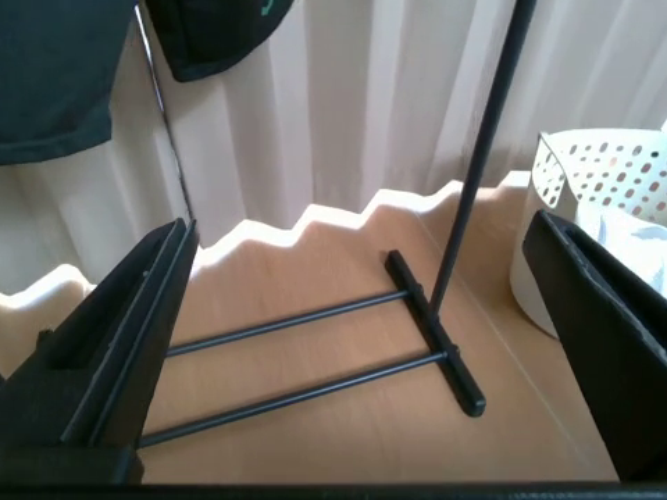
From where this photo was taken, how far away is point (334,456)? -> Somewhere near 78.6 centimeters.
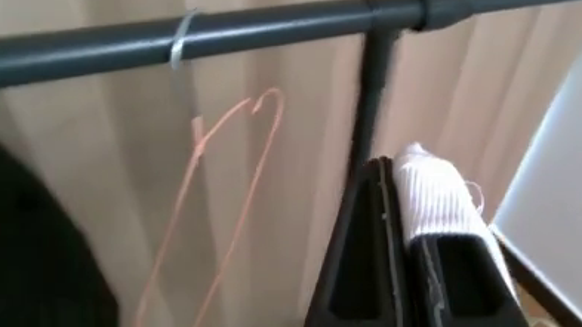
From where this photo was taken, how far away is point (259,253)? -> Somewhere near 112.2 centimeters.
